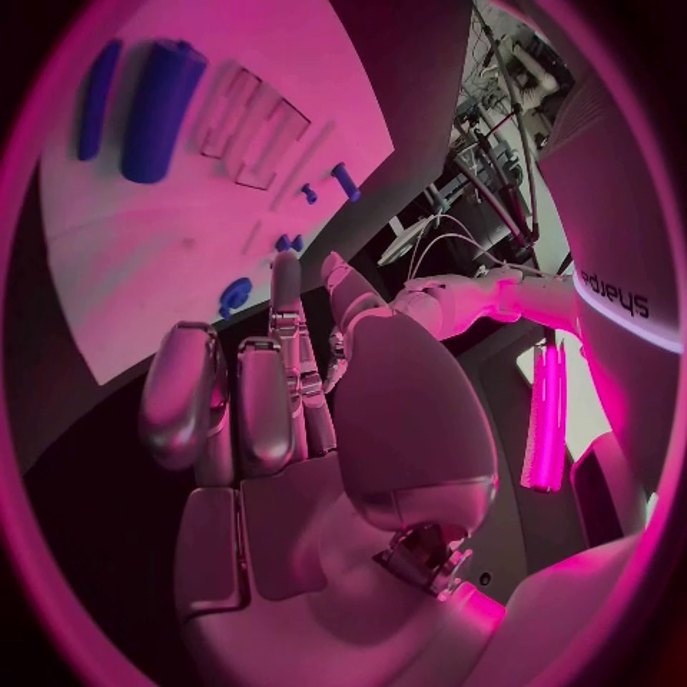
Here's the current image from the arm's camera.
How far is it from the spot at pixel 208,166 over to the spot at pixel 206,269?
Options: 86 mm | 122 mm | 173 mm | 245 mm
122 mm

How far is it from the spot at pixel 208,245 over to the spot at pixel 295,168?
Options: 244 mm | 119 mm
119 mm

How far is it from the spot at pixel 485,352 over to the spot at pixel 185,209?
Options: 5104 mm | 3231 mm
3231 mm

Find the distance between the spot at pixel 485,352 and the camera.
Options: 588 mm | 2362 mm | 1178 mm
2362 mm

